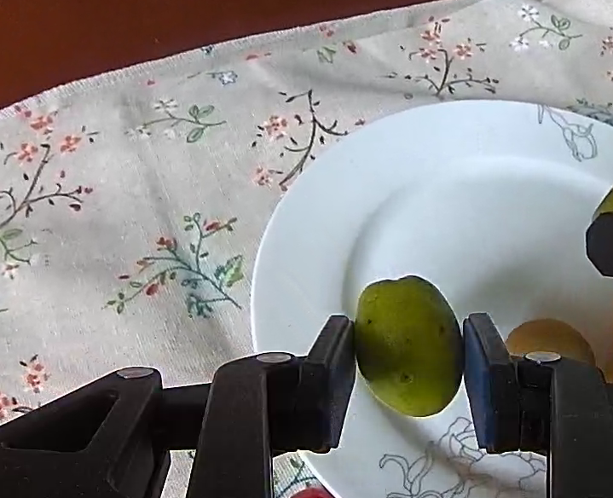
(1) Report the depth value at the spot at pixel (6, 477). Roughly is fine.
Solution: 7 cm
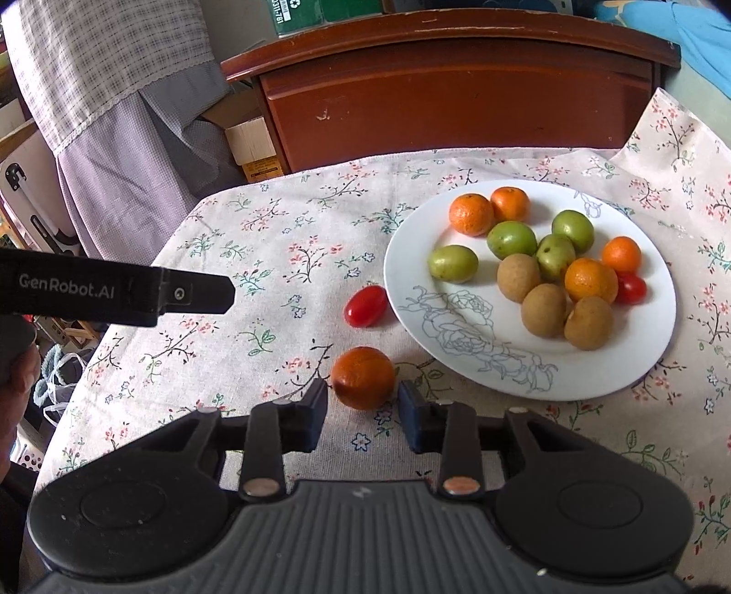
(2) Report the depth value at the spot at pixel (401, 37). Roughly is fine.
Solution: 24 cm
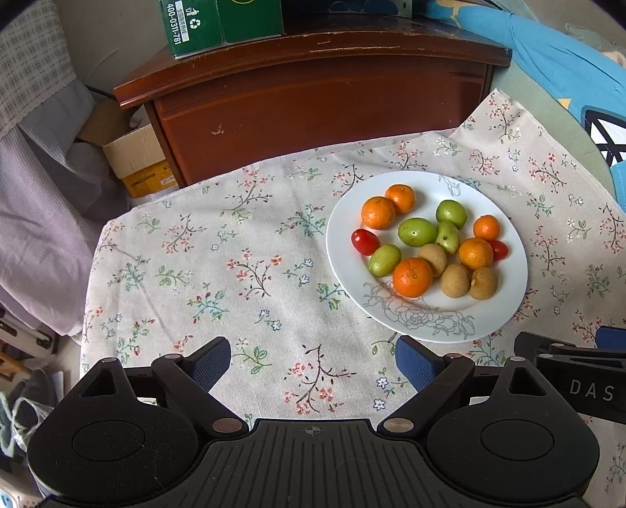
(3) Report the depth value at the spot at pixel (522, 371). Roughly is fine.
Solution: 7 cm
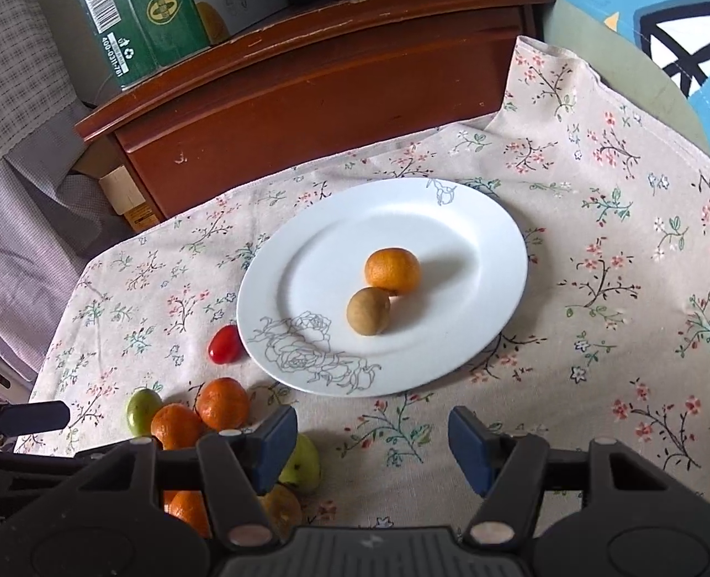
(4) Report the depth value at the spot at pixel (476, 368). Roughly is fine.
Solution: 22 cm
